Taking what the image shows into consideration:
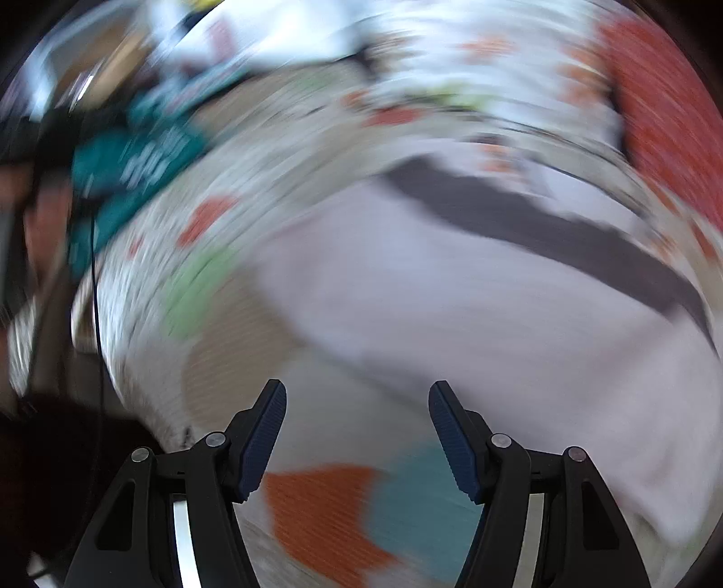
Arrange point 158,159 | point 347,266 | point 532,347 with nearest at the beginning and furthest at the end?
point 532,347 < point 347,266 < point 158,159

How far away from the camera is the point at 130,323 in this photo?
0.229 m

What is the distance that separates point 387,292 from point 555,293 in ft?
0.411

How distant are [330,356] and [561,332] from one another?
0.158 metres

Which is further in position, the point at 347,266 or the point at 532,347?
the point at 347,266

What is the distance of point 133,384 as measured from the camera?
0.208 metres

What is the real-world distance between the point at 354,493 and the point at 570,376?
150 millimetres

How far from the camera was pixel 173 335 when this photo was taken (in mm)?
206

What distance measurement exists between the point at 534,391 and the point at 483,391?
0.035 m

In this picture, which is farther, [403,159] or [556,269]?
[403,159]

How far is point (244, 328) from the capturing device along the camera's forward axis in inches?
7.68

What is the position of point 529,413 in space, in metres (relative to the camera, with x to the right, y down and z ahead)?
(0.102, 0.061, 0.134)

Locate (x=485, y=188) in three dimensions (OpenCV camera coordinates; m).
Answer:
(0.118, -0.112, 0.217)

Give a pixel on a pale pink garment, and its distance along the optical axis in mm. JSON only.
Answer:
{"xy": [473, 326], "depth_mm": 171}

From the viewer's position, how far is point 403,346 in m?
0.173

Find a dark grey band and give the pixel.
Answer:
[541,226]

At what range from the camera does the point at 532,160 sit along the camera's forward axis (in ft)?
0.846

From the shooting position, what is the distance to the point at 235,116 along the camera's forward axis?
0.434 meters

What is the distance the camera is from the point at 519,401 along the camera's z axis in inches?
5.47
